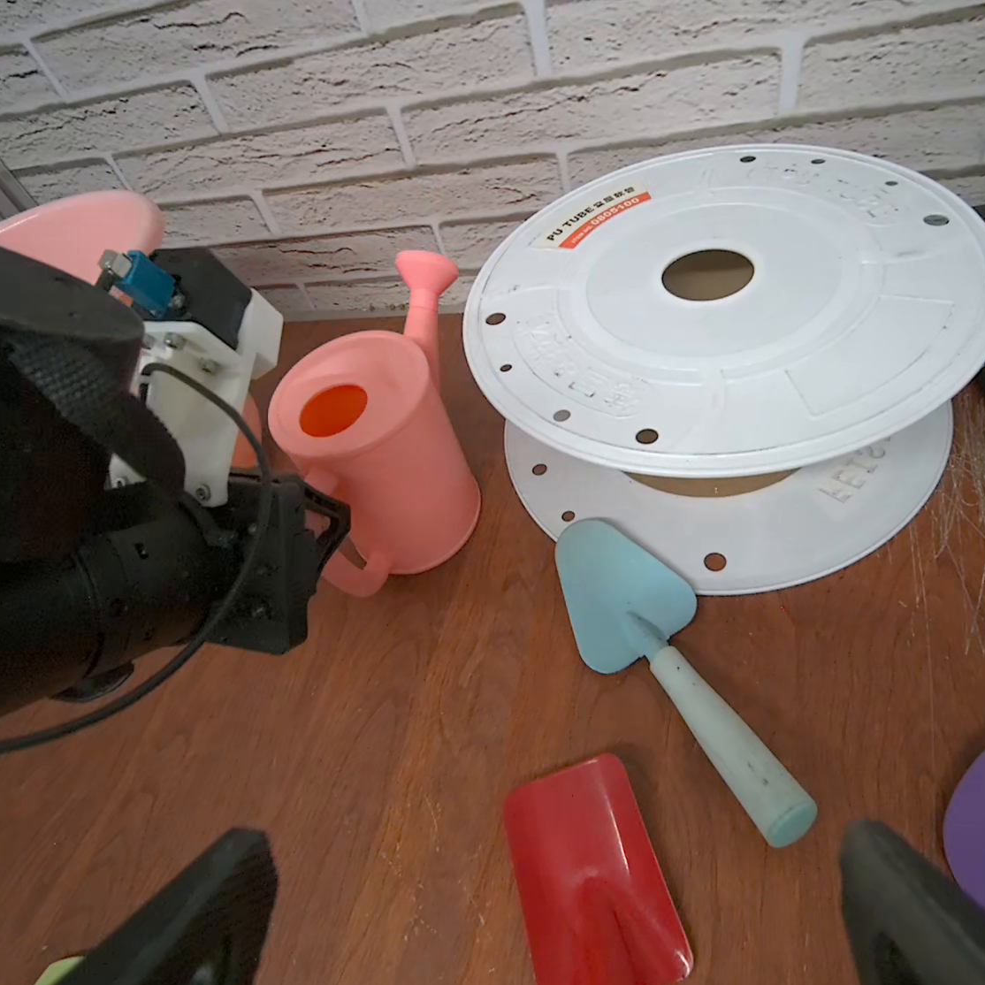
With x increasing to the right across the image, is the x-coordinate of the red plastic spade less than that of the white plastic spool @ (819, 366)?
Yes
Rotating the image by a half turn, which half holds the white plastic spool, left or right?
Left
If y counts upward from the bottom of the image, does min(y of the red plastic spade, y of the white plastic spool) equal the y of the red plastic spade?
Yes
